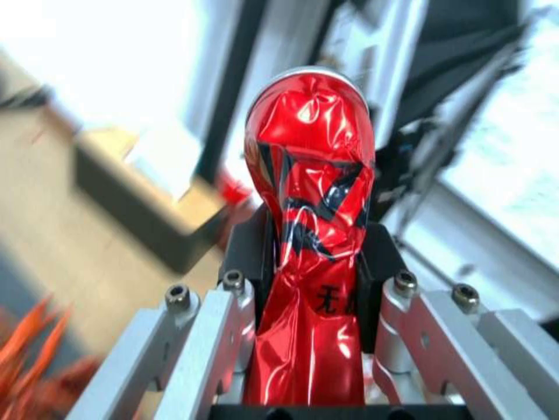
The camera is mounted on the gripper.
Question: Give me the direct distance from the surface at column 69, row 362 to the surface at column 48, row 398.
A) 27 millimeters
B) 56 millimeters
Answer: B)

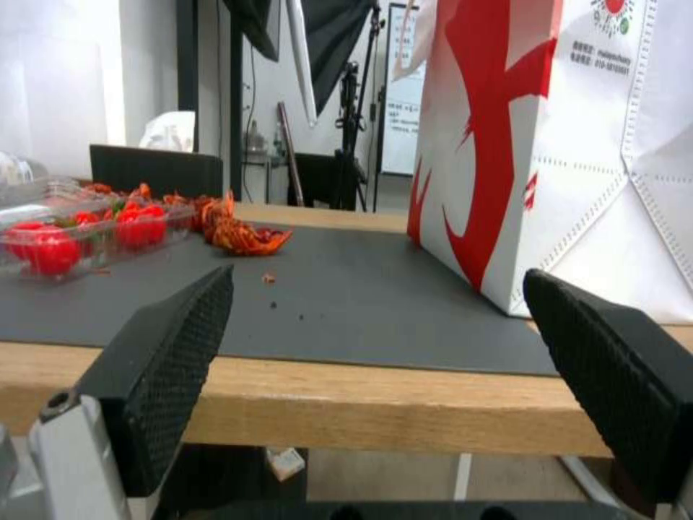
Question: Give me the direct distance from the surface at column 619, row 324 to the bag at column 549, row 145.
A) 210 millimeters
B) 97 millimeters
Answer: A)

